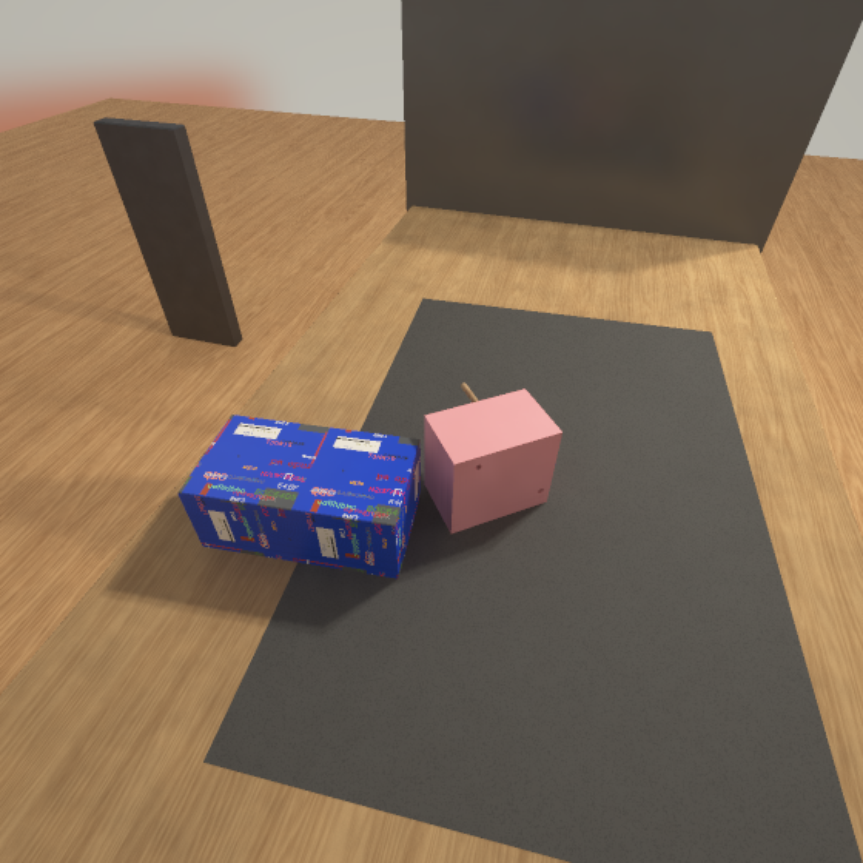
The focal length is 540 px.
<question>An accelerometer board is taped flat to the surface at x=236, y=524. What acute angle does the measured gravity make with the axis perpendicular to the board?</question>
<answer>90 deg</answer>
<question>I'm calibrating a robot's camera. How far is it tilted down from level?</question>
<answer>43 deg</answer>
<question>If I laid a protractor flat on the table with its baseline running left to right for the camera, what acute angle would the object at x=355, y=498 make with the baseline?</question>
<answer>10 deg</answer>
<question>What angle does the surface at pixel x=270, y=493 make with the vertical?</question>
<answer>90 deg</answer>
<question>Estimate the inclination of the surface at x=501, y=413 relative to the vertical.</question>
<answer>90 deg</answer>
